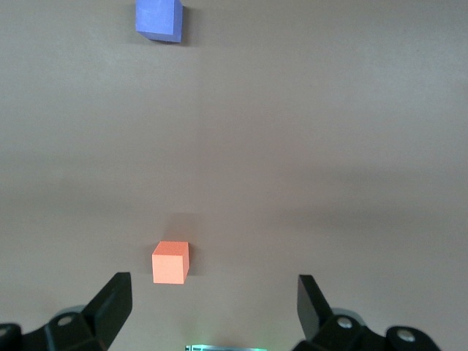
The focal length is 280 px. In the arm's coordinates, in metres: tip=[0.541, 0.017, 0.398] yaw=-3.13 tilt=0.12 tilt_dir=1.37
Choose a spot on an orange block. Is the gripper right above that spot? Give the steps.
Orange block: at (171, 254)
Going straight down, the gripper lands at: (233, 159)
Gap right in the picture ≈ -0.123 m
Gap up in the picture ≈ -0.182 m
Picture right, in the arm's axes = (cos(yaw), sin(yaw)) = (cos(-3.13), sin(-3.13)) = (-1.000, -0.012)
Picture up, in the arm's axes = (-sin(yaw), cos(yaw)) = (0.012, -1.000)
Move = gap right × picture right + gap up × picture up = -0.123 × (-1.000, -0.012) + (-0.182) × (0.012, -1.000) = (0.121, 0.183) m
New position = tip + move = (0.541, 0.017) + (0.121, 0.183) = (0.662, 0.200) m
Length of the move = √(0.121² + 0.183²) = 0.219 m
Lined up (within 0.02 m)? 0.219 ≥ 0.02, so no
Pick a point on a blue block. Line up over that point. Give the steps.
Blue block: at (158, 22)
Going straight down, the gripper lands at: (233, 159)
Gap right in the picture ≈ -0.114 m
Gap up in the picture ≈ 0.230 m
Picture right, in the arm's axes = (cos(yaw), sin(yaw)) = (cos(-3.13), sin(-3.13)) = (-1.000, -0.012)
Picture up, in the arm's axes = (-sin(yaw), cos(yaw)) = (0.012, -1.000)
Move = gap right × picture right + gap up × picture up = -0.114 × (-1.000, -0.012) + 0.230 × (0.012, -1.000) = (0.117, -0.229) m
New position = tip + move = (0.541, 0.017) + (0.117, -0.229) = (0.658, -0.212) m
Length of the move = √(0.117² + (-0.229)²) = 0.257 m
Already lined up (within 0.02 m)? 0.257 ≥ 0.02, so no
